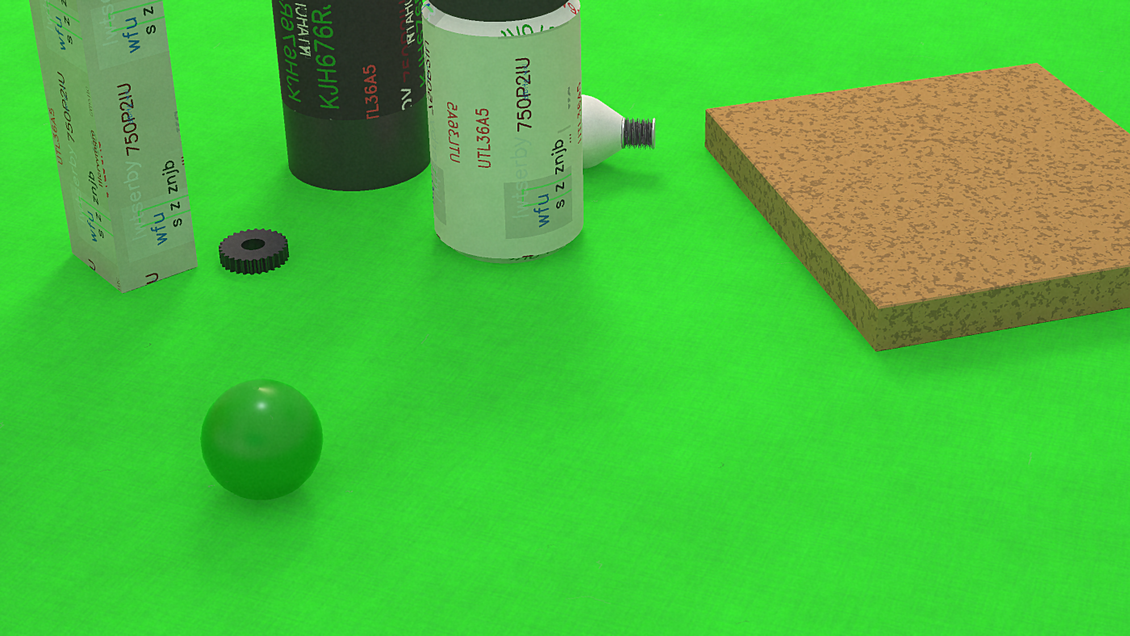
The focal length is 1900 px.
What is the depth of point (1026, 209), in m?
0.895
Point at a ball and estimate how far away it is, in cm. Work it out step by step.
Position in the image: (261, 439)
Opposite edges: (218, 482), (304, 396)
Span in the image = sqrt((304 - 218)^2 + (482 - 396)^2) = 122 px
Physical span ≈ 4.6 cm
Distance = focal length * physical span / span in the image = 1900 * 4.6 / 122 = 71.6 cm
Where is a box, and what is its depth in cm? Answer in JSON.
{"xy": [942, 199], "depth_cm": 90.5}
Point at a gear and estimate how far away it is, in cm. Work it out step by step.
Position in the image: (253, 251)
Opposite edges: (220, 255), (287, 248)
Span in the image = sqrt((287 - 220)^2 + (255 - 248)^2) = 67 px
Physical span ≈ 3.2 cm
Distance = focal length * physical span / span in the image = 1900 * 3.2 / 67 = 90.7 cm
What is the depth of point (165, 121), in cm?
86.5
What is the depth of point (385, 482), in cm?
75.3
